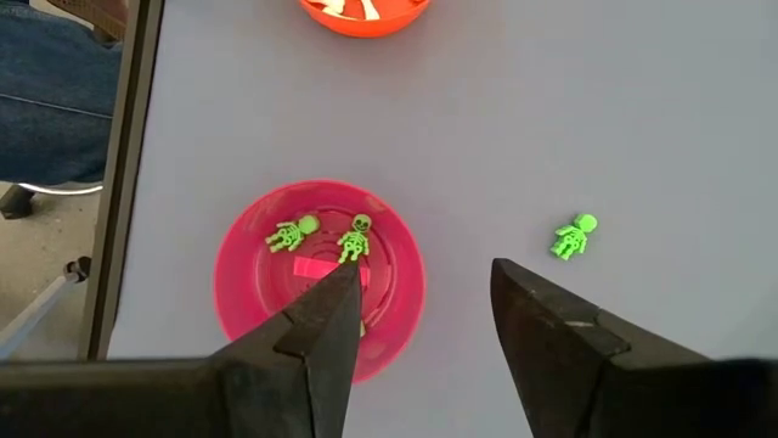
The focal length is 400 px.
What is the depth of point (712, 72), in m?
0.274
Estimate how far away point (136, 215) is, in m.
0.258
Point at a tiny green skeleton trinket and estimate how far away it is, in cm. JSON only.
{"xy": [293, 231], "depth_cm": 24.8}
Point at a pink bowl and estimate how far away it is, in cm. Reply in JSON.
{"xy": [263, 279], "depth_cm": 25.7}
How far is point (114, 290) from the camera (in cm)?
25.6
